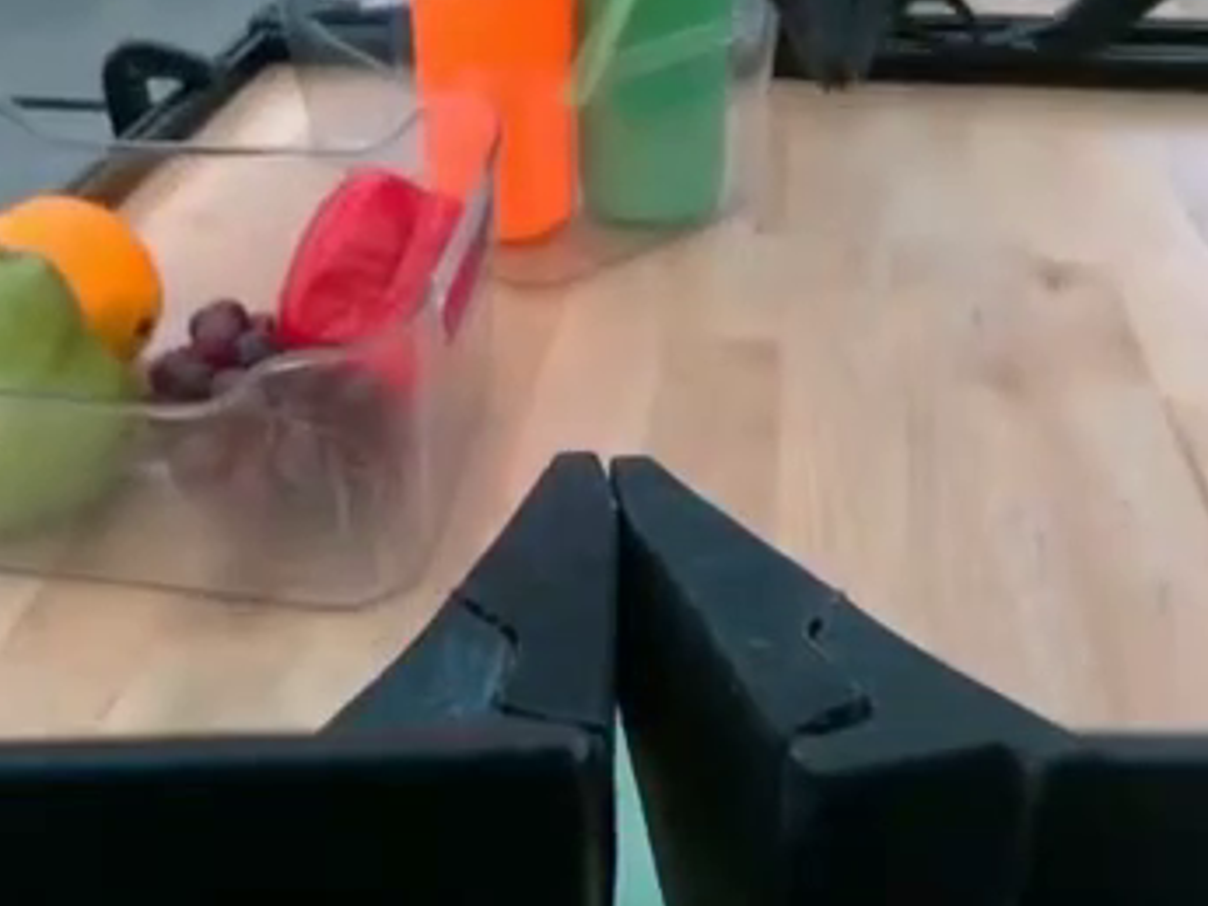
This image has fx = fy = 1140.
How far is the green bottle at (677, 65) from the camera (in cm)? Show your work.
Physical span ≈ 6.7 cm
Opposite edges: (583, 64), (730, 67)
Apparent span = √((730 − 583)² + (67 − 64)²) = 147 px
Distance from the camera = focal length × physical span ÷ apparent span = 1140 × 6.7 ÷ 147 = 52.0 cm
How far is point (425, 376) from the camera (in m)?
0.331
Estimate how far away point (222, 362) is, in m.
0.389
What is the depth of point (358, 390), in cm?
31.3
